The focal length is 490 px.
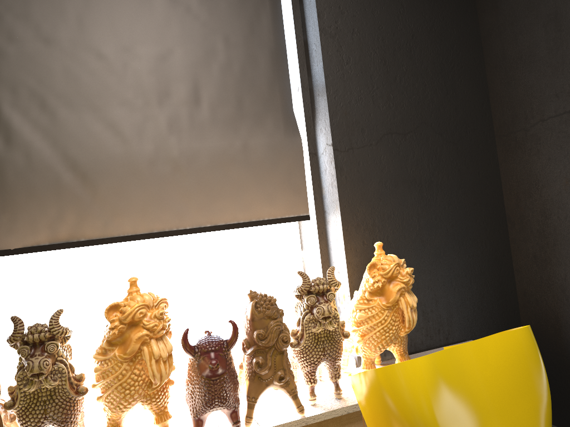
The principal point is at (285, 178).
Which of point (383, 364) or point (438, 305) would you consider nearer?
point (383, 364)

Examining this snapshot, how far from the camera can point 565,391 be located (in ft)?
8.83

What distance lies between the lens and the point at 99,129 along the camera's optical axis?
2.44 m

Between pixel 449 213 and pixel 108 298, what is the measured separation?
6.42ft

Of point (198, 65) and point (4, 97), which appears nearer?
point (4, 97)

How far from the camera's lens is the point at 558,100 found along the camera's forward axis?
102 inches

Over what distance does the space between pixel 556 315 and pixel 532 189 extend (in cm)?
70

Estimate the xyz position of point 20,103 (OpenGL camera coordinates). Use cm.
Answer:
(-125, 35, -233)

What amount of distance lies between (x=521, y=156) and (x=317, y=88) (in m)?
1.25

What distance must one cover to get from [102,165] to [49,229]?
38cm

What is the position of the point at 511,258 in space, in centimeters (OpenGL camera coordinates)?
(137, -49, -297)

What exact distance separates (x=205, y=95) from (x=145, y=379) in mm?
1462

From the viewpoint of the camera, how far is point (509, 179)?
2.94m

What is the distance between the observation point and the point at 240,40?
275 centimetres

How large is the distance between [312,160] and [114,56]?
1191mm

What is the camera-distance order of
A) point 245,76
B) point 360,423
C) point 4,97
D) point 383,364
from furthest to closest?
point 245,76
point 383,364
point 4,97
point 360,423

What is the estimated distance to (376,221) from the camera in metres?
2.68

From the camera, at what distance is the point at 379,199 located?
2.70 metres

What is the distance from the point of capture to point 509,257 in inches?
117

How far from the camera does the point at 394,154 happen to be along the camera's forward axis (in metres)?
2.76

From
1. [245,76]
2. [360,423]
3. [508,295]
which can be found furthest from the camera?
[508,295]

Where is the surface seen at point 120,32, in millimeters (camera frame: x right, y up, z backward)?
(-845, 748, -2531)

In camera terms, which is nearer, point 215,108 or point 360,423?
point 360,423
